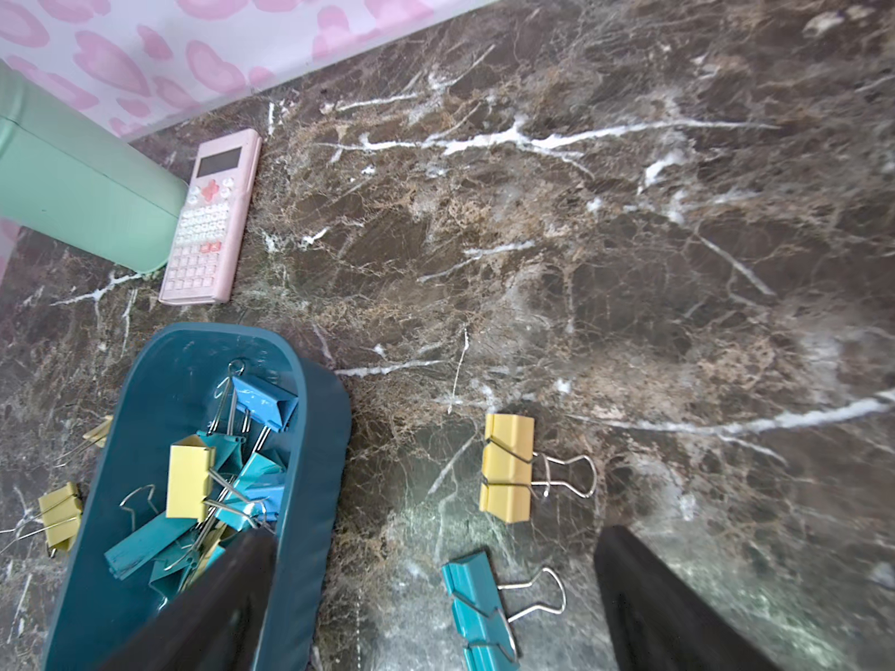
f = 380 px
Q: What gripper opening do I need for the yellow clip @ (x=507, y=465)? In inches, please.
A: 1.1in
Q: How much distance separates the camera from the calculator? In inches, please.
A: 13.8in
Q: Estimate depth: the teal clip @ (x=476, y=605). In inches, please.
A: 7.4in
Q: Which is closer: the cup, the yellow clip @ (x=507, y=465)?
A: the yellow clip
